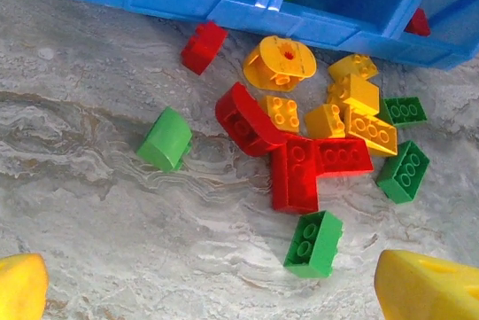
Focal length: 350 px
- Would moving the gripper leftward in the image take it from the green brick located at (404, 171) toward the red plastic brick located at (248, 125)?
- yes
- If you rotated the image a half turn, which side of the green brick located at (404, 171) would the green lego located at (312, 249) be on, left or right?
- right
